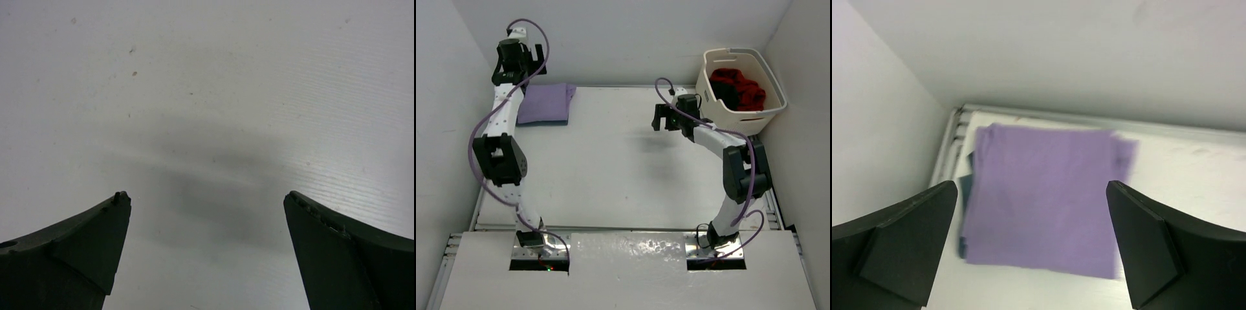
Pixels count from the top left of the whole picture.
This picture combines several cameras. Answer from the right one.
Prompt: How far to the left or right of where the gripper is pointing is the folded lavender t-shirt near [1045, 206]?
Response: Right: 0.016 m

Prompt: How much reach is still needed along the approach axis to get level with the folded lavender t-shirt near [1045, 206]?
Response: 0.098 m

